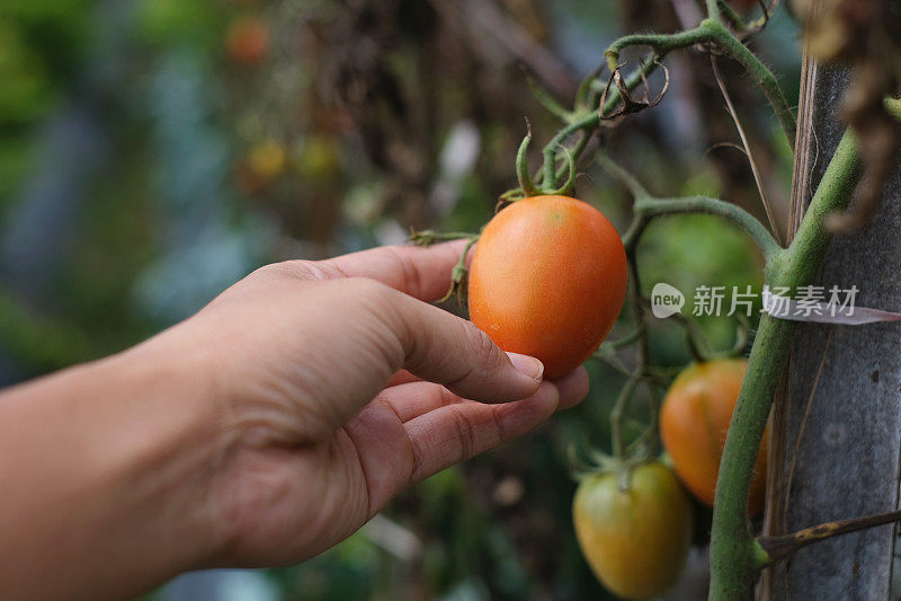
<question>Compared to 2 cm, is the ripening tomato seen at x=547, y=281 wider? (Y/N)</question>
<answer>Y</answer>
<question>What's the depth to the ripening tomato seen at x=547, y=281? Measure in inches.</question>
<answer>approx. 13.7 in</answer>
